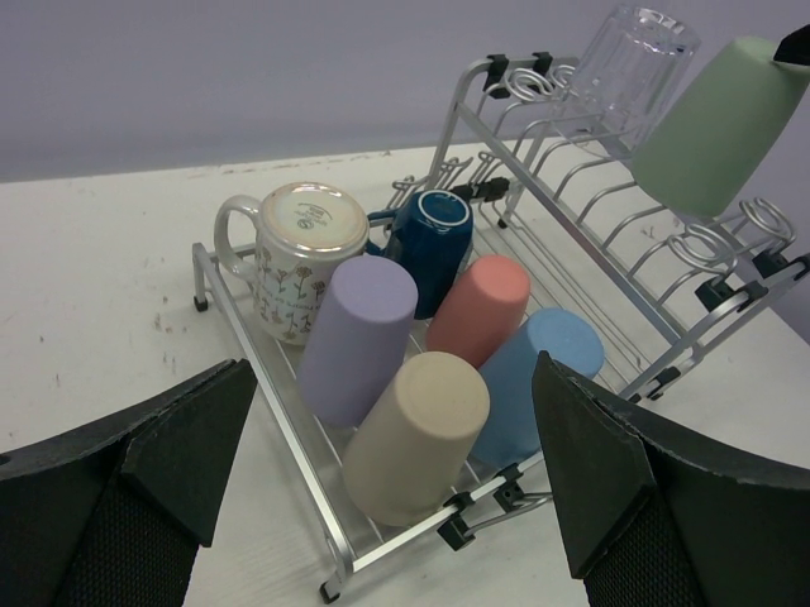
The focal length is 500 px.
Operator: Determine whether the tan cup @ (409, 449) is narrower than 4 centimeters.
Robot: No
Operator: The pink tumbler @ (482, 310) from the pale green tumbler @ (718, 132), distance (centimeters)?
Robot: About 20.3 centimeters.
